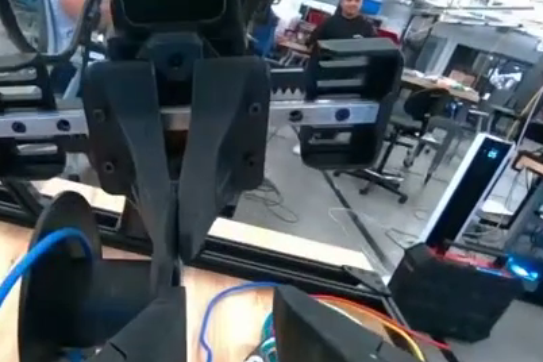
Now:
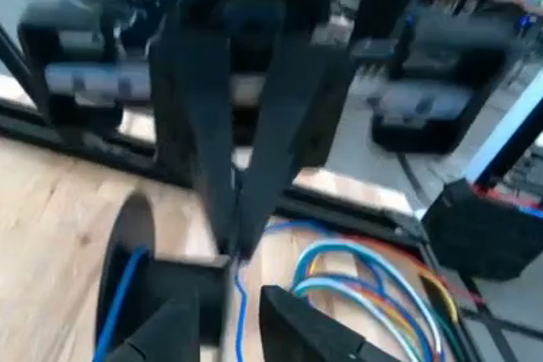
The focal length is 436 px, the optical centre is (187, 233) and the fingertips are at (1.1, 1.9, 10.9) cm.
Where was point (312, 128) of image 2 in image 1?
[242, 145]
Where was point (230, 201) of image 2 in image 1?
[167, 208]
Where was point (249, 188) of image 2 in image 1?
[183, 190]
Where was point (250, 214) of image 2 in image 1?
[186, 213]
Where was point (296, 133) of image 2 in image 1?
[223, 140]
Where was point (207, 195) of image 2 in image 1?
[150, 214]
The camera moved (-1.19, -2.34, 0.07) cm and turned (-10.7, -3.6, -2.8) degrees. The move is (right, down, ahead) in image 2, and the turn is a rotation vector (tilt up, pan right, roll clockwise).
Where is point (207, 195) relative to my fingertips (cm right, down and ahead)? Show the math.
Same point in image 1: (150, 214)
Lens distortion: small
Without the rotation = (150, 214) rotated by (10.7, 3.6, 2.8) degrees = (180, 130)
Parallax in y = 130 − 195 = -65 px
Pixels from centre = 130 − 233 = -103 px
Depth = (focal length × move down − pixels from centre × move ahead) ÷ parallax = (436 × (-2.34) − (-103) × 0.07) ÷ (-65) = (-1020.24 − (-7.21)) ÷ (-65) = -1013.03 ÷ (-65) = 15.6 cm
Right of the camera = (x − centre x) × depth ÷ focal length = (207 − 187) × 15.6 ÷ 436 = 0.7 cm
Down from the camera = (y − centre y) × depth ÷ focal length = (195 − 233) × 15.6 ÷ 436 = -1.4 cm
Offset = (right, down, depth) − fingertips = (0.7, -1.4, 15.6) − (1.1, 1.9, 10.9) = (-0.4, -3.3, 4.7) cm
Would closing now pinch that exact spot? no
